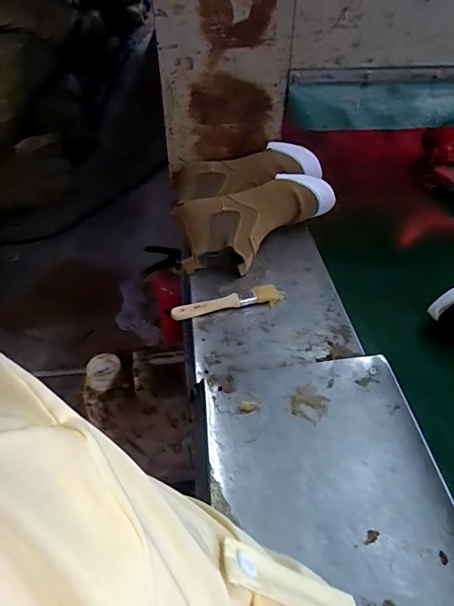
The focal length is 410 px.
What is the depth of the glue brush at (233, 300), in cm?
60.6
